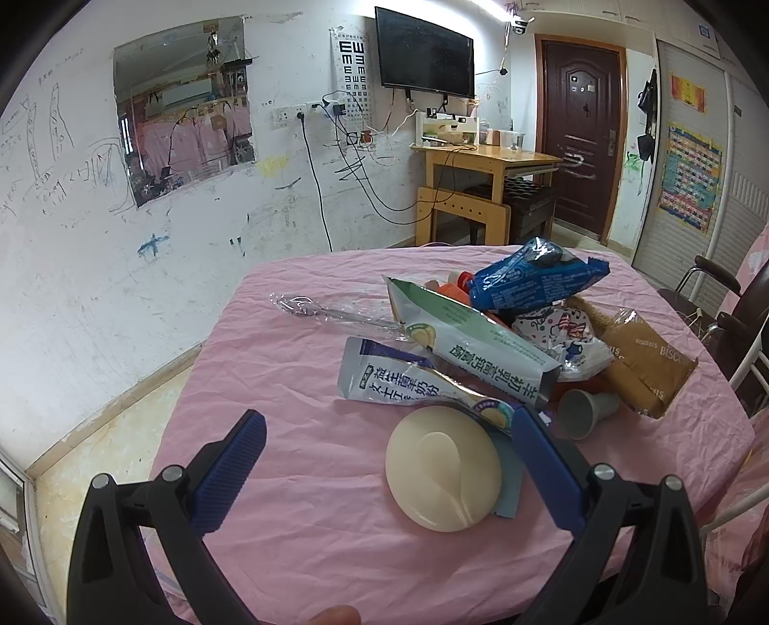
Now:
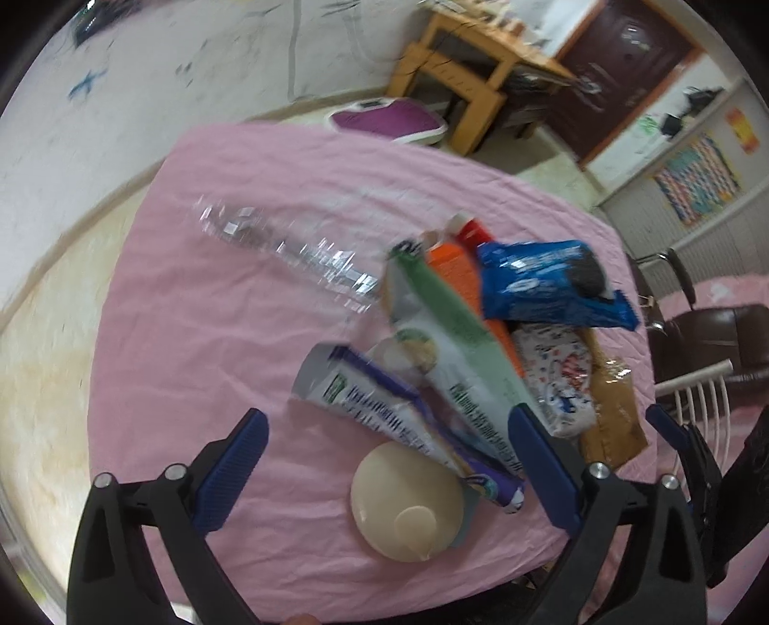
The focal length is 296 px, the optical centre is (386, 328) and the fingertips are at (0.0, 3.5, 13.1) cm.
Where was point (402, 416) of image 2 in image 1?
[415, 376]
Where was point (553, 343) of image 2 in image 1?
[545, 315]
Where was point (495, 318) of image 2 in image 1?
[486, 310]
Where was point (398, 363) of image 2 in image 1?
[414, 350]
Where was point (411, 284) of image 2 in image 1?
[407, 297]
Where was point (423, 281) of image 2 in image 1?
[416, 294]
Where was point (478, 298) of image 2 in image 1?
[467, 301]
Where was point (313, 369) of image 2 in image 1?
[348, 367]
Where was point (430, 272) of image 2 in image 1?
[418, 286]
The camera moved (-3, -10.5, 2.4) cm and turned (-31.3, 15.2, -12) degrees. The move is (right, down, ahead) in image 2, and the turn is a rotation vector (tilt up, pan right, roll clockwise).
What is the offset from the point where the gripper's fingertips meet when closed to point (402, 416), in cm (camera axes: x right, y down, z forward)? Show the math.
Match in image 1: (415, 376)
Lens distortion: small
With the camera's turn undone = (415, 376) rotated by (31.3, -15.2, 12) degrees = (341, 204)
Parallax in y = 204 − 416 = -212 px
Pixels from centre = 204 − 328 = -124 px
Depth = (focal length × move down − pixels from centre × move ahead) ÷ parallax = (296 × (-10.5) − (-124) × 2.4) ÷ (-212) = (-3108 − (-297.6)) ÷ (-212) = -2810.4 ÷ (-212) = 13.3 cm
Right of the camera = (x − centre x) × depth ÷ focal length = (402 − 386) × 13.3 ÷ 296 = 0.7 cm
Down from the camera = (y − centre y) × depth ÷ focal length = (416 − 328) × 13.3 ÷ 296 = 4.0 cm
Offset = (right, down, depth) − fingertips = (0.7, 4.0, 13.3) − (0.0, 3.5, 13.1) = (0.7, 0.5, 0.2) cm
Between the fingers? yes
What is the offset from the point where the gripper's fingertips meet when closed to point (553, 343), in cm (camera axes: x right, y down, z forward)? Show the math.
Match in image 1: (545, 315)
Lens distortion: large, but it has little effect on this depth
With the camera's turn undone = (545, 315) rotated by (31.3, -15.2, 12) degrees = (486, 173)
Parallax in y = 173 − 343 = -170 px
Pixels from centre = 173 − 328 = -155 px
Depth = (focal length × move down − pixels from centre × move ahead) ÷ parallax = (296 × (-10.5) − (-155) × 2.4) ÷ (-170) = (-3108 − (-372)) ÷ (-170) = -2736 ÷ (-170) = 16.1 cm
Right of the camera ≈ 10.2 cm
Down from the camera ≈ 0.9 cm
Offset = (right, down, depth) − fingertips = (10.2, 0.9, 16.1) − (0.0, 3.5, 13.1) = (10.2, -2.6, 3.0) cm
Between the fingers? no
